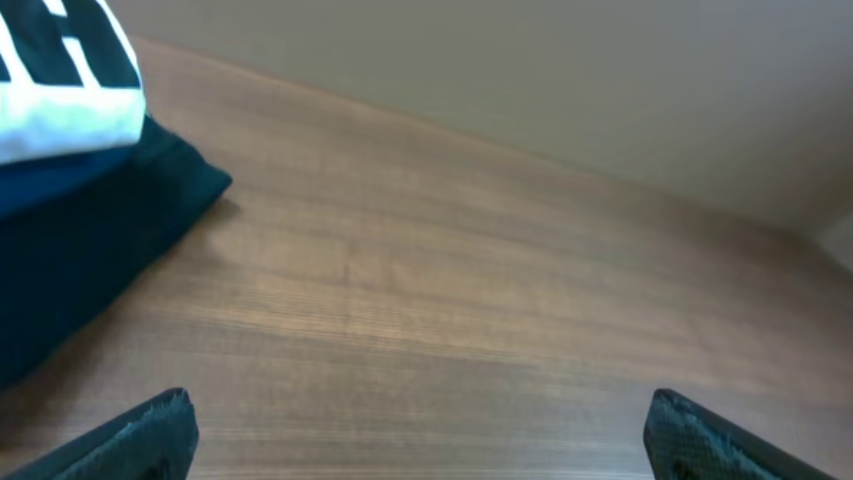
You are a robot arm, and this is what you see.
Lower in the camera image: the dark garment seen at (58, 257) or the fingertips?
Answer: the fingertips
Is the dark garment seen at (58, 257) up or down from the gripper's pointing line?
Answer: down
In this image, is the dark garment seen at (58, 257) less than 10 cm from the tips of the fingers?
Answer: no
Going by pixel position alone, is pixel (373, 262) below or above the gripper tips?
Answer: above
